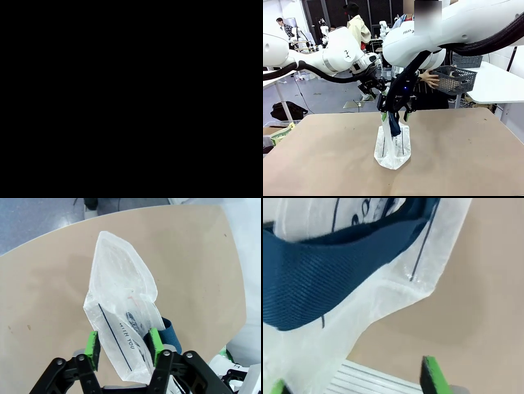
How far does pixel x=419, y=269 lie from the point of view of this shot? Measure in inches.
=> Roughly 12.7 inches from the viewpoint.
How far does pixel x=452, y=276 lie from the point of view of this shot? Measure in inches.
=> Roughly 12.8 inches from the viewpoint.
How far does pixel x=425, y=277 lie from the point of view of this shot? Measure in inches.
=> Roughly 12.9 inches from the viewpoint.
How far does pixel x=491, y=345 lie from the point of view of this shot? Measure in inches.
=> Roughly 14.1 inches from the viewpoint.
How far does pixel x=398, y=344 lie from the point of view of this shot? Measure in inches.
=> Roughly 14.9 inches from the viewpoint.
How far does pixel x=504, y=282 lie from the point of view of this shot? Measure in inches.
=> Roughly 12.5 inches from the viewpoint.
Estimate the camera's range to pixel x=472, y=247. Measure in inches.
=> About 12.0 inches from the camera.
